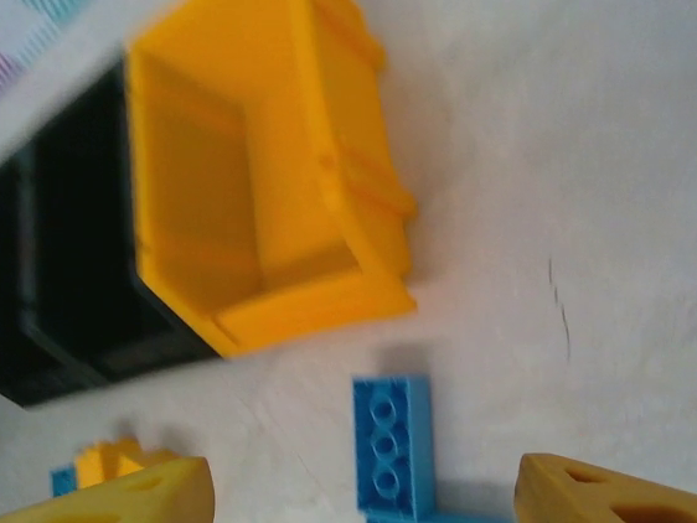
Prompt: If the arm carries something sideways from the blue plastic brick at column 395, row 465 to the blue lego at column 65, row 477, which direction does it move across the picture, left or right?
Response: Left.

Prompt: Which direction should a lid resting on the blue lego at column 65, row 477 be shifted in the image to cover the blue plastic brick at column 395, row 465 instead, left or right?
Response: Right.

